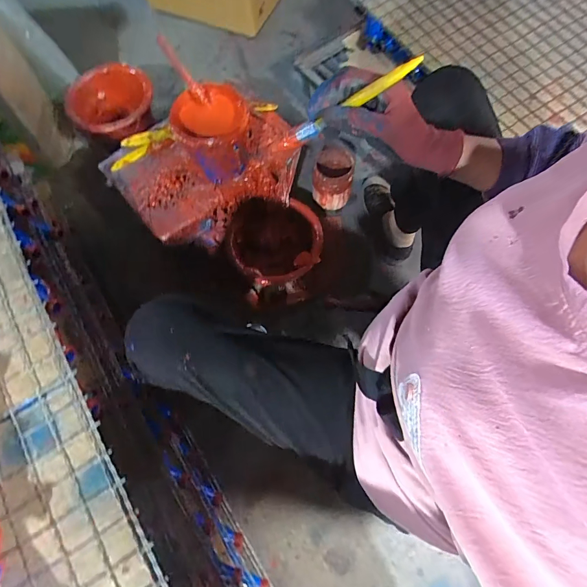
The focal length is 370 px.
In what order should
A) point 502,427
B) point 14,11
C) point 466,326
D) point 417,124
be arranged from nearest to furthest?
point 502,427 → point 466,326 → point 417,124 → point 14,11

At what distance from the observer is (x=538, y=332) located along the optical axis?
20.1 cm

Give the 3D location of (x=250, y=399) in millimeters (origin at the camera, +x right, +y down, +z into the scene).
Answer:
(-49, 121, 423)

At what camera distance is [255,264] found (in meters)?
0.910

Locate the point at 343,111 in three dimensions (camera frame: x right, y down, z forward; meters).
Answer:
(0.051, -0.187, 0.379)

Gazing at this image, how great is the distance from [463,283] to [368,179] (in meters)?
0.782

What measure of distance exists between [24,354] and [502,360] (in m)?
0.533

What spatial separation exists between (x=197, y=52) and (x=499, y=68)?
2.993 feet

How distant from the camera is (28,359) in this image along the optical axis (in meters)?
0.470

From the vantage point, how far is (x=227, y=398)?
1.380 ft

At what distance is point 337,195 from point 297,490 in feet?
2.314

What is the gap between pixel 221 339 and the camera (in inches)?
16.75

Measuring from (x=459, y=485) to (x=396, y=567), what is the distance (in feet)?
2.237

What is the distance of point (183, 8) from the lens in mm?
1233

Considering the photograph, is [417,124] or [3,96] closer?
[417,124]

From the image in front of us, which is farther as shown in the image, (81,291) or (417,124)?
(81,291)

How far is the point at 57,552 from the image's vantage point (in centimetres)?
39.7

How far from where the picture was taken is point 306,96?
1062 millimetres

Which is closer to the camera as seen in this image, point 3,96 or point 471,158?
point 471,158

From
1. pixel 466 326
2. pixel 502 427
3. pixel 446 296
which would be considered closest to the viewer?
pixel 502 427

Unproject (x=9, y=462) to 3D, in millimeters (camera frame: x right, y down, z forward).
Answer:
(-330, 197, 430)

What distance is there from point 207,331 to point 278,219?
500 millimetres

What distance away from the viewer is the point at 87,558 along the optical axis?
394 millimetres
